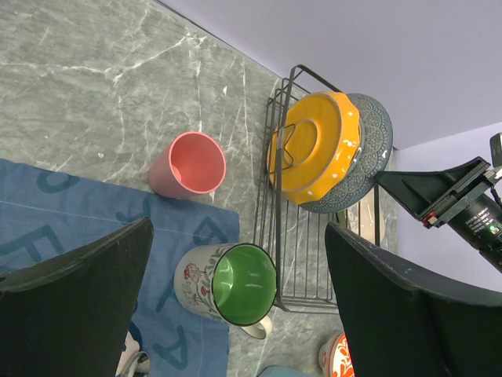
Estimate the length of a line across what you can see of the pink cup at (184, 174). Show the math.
Real span: about 10.1 cm
Opposite edges: (164, 195), (215, 143)
Span in the image = sqrt((215 - 164)^2 + (195 - 143)^2) = 73 px
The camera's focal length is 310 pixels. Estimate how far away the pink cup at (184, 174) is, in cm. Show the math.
Depth = focal length * real span / span in the image = 310 * 10.1 / 73 = 42.9 cm
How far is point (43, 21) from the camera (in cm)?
39.3
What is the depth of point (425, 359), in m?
0.066
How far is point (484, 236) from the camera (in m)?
0.361
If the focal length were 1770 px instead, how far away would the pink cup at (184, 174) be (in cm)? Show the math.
Depth = focal length * real span / span in the image = 1770 * 10.1 / 73 = 244.9 cm
